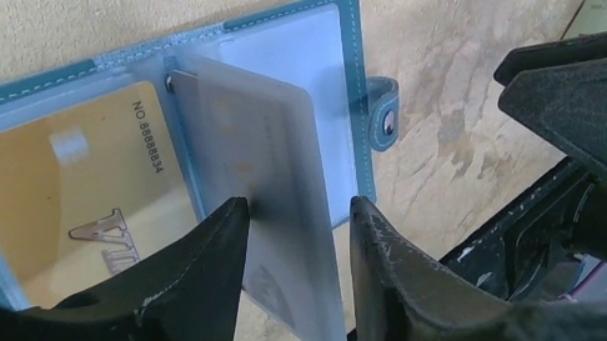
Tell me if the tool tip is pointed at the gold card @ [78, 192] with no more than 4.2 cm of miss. Nope
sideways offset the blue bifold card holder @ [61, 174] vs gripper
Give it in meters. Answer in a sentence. To be in line with the blue bifold card holder @ [61, 174], the fingertips should slide 0.069 m left.
